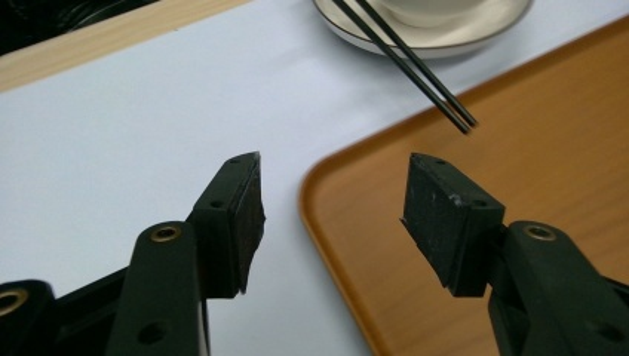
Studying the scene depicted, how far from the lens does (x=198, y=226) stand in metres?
0.08

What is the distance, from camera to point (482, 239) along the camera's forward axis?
78 millimetres

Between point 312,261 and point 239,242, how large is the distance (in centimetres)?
11.5

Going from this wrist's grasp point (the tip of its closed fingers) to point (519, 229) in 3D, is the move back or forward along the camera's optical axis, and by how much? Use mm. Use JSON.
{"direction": "back", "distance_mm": 38}

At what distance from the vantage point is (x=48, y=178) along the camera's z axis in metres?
0.23

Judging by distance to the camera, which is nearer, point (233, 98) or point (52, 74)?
point (233, 98)

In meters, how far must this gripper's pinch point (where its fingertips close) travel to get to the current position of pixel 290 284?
0.10

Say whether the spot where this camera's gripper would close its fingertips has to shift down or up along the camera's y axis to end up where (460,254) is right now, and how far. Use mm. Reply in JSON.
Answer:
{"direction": "down", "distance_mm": 17}

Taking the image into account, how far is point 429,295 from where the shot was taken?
0.17 metres

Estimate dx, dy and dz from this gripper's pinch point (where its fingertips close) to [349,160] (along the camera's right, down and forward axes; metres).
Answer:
(0.013, -0.013, 0.101)

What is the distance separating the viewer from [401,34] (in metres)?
0.27

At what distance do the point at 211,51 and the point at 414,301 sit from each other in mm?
263

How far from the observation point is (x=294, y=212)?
0.20 metres

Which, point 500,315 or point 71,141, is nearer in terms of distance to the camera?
point 500,315

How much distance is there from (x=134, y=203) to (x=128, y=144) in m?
0.06

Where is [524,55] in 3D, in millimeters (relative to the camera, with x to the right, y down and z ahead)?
(171, -100, 260)

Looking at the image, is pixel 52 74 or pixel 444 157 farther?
pixel 52 74

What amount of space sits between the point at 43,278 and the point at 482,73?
33.7 cm

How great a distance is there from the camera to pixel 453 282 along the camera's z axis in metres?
0.08

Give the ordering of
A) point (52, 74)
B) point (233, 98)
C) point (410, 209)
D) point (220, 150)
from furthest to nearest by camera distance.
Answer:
point (52, 74), point (233, 98), point (220, 150), point (410, 209)

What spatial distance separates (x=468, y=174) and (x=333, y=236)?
0.10 metres

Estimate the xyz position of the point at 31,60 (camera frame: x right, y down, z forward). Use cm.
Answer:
(-29.6, -12.4, 33.5)

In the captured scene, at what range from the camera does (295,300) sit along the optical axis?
0.585 ft

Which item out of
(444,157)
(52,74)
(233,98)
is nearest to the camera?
(444,157)

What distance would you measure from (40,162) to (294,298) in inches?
8.71

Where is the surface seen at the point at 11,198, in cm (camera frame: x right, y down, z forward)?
(-21.6, 1.4, 22.8)

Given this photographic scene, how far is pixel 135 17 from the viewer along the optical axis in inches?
14.31
